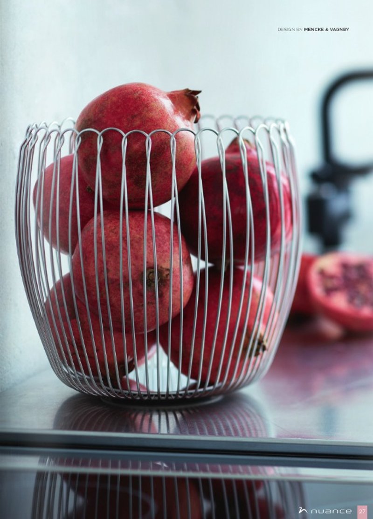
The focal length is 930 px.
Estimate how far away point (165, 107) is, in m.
0.722
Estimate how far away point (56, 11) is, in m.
0.904
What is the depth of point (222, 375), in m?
0.778
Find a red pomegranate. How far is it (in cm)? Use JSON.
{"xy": [236, 206], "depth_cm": 76.0}
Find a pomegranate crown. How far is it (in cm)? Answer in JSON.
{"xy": [187, 102], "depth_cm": 73.6}
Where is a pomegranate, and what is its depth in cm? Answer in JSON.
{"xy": [144, 119], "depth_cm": 71.3}
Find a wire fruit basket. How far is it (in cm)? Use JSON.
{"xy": [160, 256], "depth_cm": 71.4}
